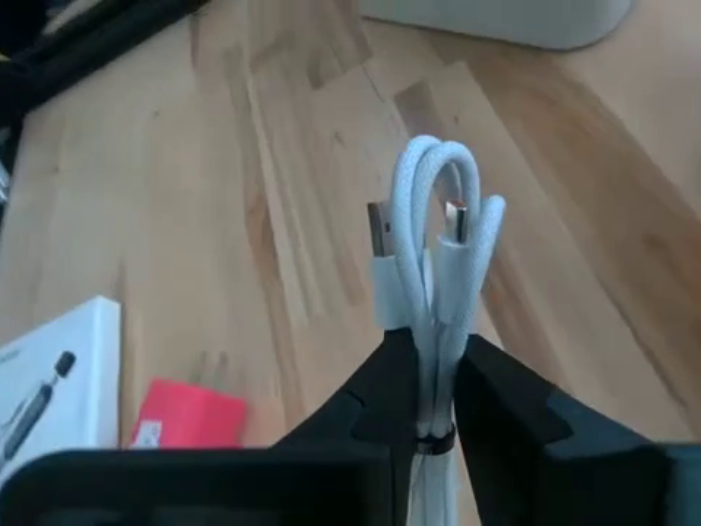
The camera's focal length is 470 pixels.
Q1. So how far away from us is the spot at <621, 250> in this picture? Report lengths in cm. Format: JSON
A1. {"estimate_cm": 17.6}

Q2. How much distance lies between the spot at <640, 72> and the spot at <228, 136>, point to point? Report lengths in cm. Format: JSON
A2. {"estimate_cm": 24.2}

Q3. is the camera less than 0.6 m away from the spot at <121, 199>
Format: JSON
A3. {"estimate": true}

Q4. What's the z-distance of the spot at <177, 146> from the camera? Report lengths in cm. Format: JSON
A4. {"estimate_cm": 34.1}

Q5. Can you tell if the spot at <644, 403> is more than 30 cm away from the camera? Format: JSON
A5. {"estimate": false}

